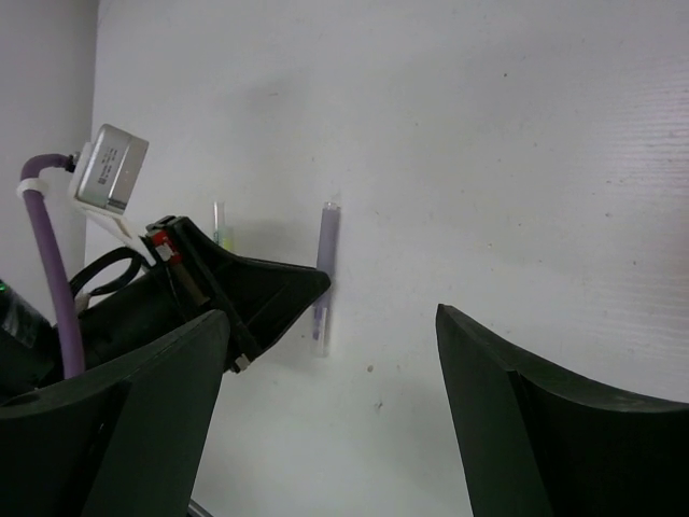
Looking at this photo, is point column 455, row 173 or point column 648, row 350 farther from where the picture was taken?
Point column 455, row 173
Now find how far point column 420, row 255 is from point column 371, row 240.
1.6 inches
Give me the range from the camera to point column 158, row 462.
3.7 inches
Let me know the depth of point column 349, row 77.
12.9 inches
